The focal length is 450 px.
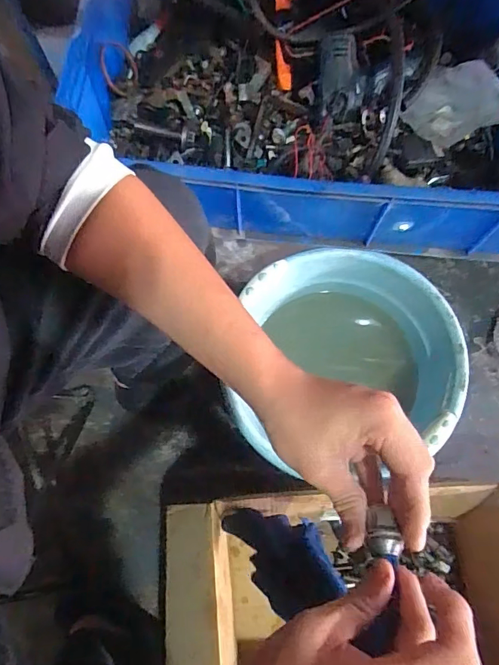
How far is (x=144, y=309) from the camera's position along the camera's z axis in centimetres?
35.1

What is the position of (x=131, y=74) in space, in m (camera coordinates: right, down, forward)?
(-0.200, -0.433, 0.790)

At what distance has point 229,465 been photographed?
2.648ft

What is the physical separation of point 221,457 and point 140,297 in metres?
0.533

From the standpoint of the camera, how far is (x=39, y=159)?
30.1cm

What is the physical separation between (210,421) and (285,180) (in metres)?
0.454

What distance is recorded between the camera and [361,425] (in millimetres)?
270

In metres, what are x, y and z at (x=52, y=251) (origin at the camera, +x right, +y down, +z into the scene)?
(-0.153, -0.062, 0.357)

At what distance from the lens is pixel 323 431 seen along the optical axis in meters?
0.276

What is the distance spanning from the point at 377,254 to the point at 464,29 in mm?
338

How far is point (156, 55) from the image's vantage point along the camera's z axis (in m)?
0.782

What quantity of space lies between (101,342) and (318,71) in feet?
1.844

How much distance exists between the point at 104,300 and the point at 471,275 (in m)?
0.779

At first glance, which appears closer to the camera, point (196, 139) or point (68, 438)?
point (196, 139)

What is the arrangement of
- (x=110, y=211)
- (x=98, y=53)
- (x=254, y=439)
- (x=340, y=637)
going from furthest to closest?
(x=98, y=53) > (x=254, y=439) > (x=110, y=211) > (x=340, y=637)

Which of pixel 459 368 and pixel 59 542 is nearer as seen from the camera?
pixel 459 368

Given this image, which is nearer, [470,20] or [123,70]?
[470,20]

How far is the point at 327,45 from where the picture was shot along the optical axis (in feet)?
2.215

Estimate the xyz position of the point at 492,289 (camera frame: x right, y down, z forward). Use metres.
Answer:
(0.497, -0.086, 0.908)

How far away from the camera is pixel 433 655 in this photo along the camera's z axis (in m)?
0.196

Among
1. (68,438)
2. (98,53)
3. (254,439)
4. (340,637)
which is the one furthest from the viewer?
(68,438)

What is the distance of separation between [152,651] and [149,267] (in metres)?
0.670

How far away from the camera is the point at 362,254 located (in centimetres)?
74.4
